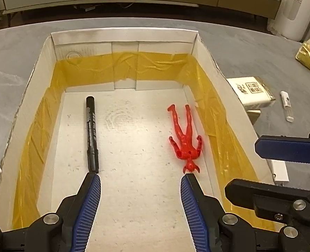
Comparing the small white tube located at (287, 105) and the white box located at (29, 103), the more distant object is the small white tube.
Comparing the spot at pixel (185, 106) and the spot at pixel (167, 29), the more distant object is the spot at pixel (185, 106).
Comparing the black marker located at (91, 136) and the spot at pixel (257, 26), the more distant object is the spot at pixel (257, 26).
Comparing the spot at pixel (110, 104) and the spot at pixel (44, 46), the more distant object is the spot at pixel (110, 104).
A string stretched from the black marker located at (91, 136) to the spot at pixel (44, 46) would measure 14.2 cm.
